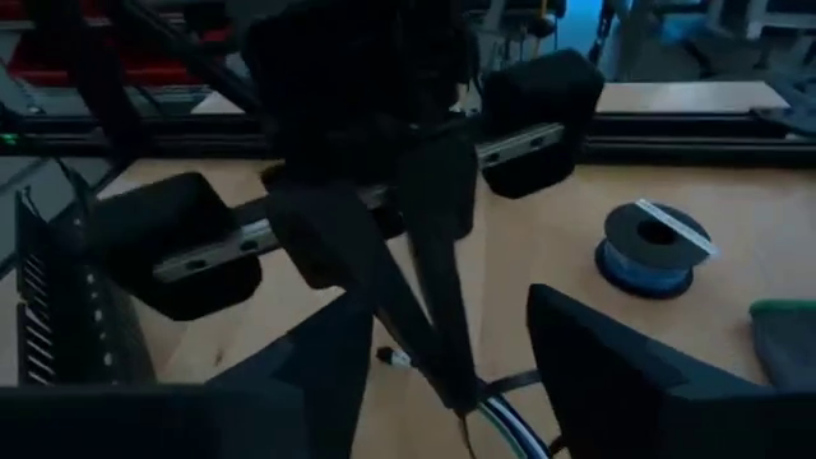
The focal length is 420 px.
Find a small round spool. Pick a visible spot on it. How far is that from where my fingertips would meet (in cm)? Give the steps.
Where the fingertips would meet: at (453, 302), depth ≈ 10.9 cm
Small round spool: at (647, 256), depth ≈ 27.6 cm
Forward = object depth - fingertip depth = 27.6 - 10.9 = 16.7 cm
Right of the fingertips ≈ 14.7 cm
Down from the fingertips ≈ -0.2 cm
Straight-line distance = √(forward² + right² + down²) = √(16.7² + 14.7² + (-0.2)²) = 22.2 cm
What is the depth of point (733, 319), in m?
0.27
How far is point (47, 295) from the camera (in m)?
0.31
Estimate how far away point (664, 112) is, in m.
0.43
